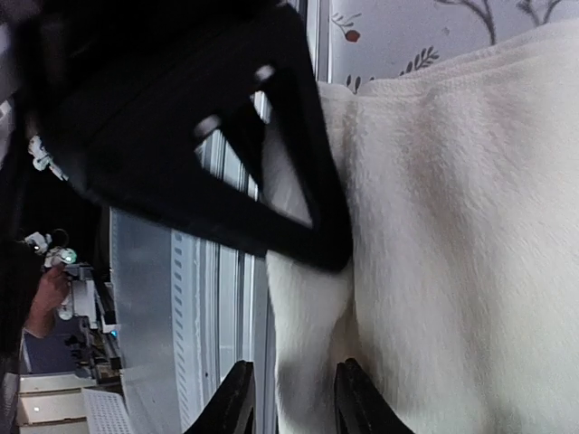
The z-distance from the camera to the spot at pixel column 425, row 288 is 8.6cm.
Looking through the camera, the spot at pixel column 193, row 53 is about 5.7cm away.
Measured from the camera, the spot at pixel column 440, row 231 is 8.4cm away.
